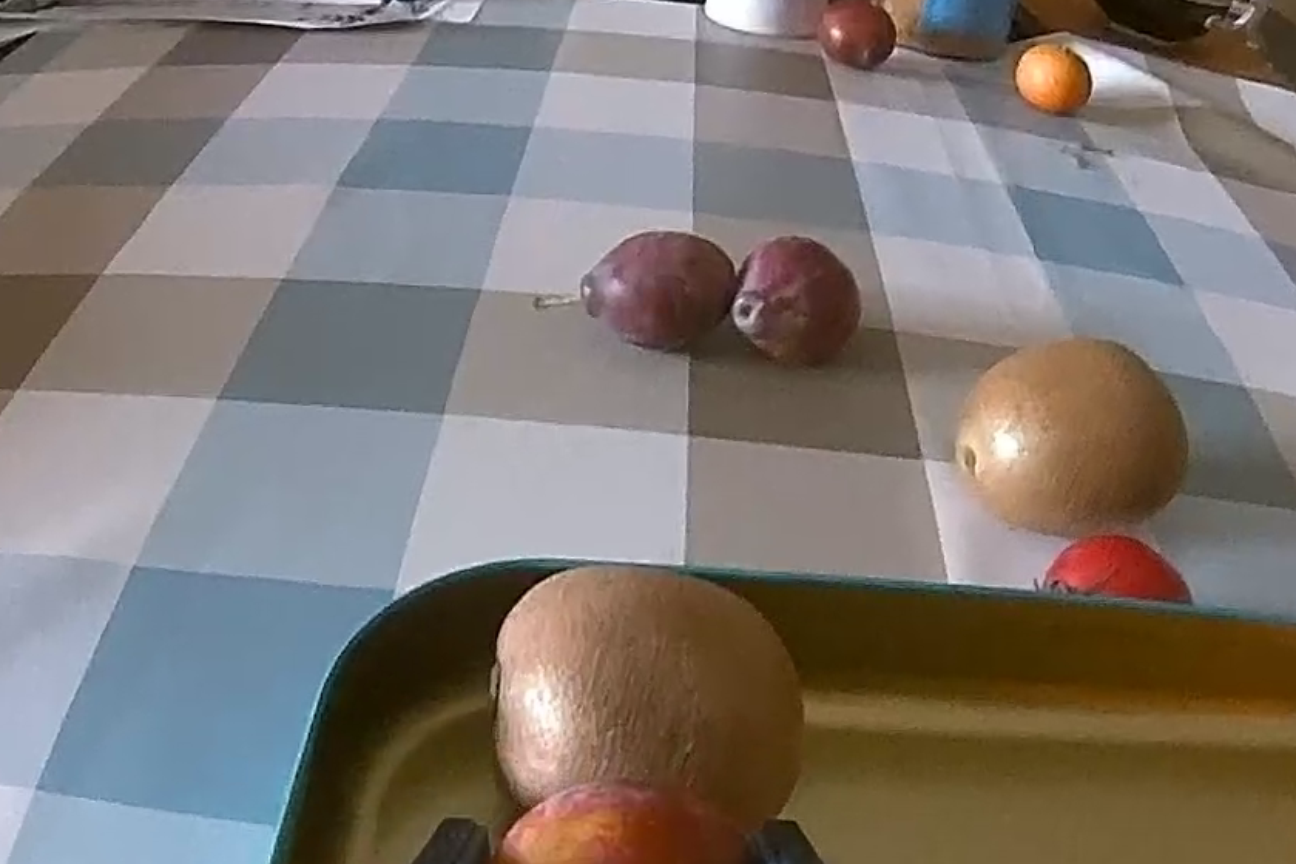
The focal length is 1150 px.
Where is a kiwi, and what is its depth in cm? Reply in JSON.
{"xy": [631, 676], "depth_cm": 18.6}
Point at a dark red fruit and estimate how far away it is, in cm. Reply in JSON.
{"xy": [1111, 565], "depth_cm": 24.0}
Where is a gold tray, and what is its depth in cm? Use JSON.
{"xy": [1068, 767], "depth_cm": 22.8}
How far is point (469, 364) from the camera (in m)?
0.317
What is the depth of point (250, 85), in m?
0.456
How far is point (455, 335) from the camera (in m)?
0.326
